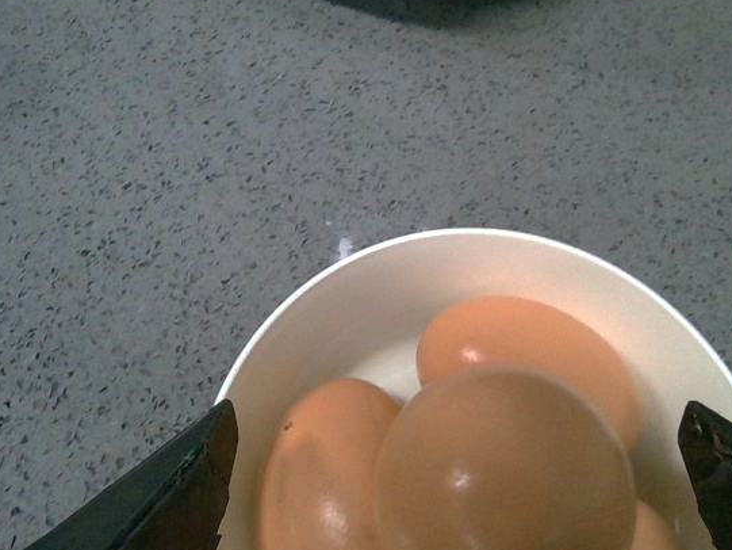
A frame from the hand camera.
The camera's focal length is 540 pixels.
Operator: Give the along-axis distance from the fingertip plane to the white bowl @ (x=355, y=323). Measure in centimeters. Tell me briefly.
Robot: Still 3.9 cm.
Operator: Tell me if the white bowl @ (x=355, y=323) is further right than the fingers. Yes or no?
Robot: no
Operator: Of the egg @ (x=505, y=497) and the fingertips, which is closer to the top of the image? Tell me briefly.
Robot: The fingertips are nearer the top of the image than the egg @ (x=505, y=497).
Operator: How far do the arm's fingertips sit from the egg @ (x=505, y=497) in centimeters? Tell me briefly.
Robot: Close to 2.6 cm.
